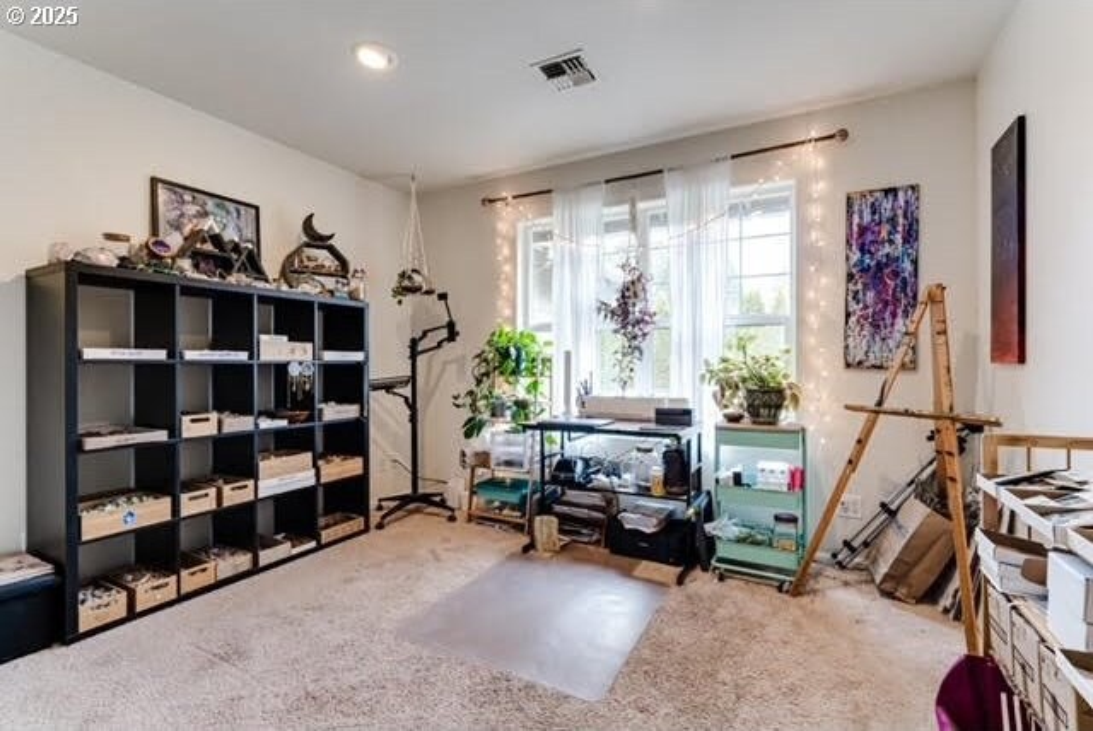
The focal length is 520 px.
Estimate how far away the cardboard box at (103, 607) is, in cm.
227.9
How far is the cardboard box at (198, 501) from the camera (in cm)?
264.5
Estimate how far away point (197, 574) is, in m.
2.627
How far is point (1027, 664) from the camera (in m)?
1.134
